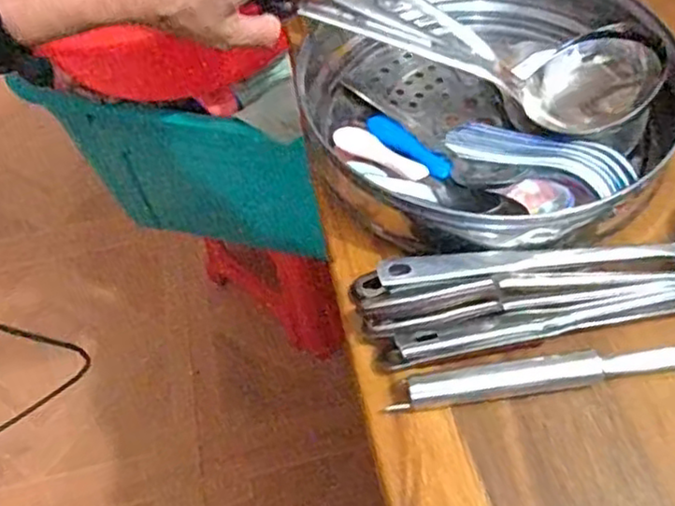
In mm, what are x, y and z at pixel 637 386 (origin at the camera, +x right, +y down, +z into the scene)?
(164, 73, 370)

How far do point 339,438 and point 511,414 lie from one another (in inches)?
30.97

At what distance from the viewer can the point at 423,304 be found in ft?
1.250

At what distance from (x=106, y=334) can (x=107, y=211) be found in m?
0.256

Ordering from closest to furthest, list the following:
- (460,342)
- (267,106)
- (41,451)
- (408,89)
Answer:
(460,342) < (408,89) < (267,106) < (41,451)

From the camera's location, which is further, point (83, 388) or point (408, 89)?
point (83, 388)

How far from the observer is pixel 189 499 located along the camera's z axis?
3.558ft

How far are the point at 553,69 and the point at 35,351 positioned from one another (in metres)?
1.064

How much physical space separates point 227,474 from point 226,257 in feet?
1.243

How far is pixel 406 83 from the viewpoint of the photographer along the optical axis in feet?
1.701

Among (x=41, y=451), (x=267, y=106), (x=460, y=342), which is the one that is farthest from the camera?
(x=41, y=451)

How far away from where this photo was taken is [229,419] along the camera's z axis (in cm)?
115.6

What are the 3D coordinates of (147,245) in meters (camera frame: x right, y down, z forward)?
(-0.356, -0.015, 1.330)

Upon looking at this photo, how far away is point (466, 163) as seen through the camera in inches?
17.41

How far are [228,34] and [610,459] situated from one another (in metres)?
0.327

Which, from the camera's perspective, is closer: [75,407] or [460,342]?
[460,342]

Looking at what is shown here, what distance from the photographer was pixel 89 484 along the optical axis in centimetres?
110.9

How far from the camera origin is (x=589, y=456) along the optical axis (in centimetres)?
35.3

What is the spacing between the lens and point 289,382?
3.862 ft

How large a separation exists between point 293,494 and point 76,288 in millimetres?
585

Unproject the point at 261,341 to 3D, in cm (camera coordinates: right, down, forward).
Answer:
(-13.0, 15.3, 121.1)

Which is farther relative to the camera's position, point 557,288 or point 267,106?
point 267,106

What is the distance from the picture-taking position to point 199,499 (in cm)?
108.3
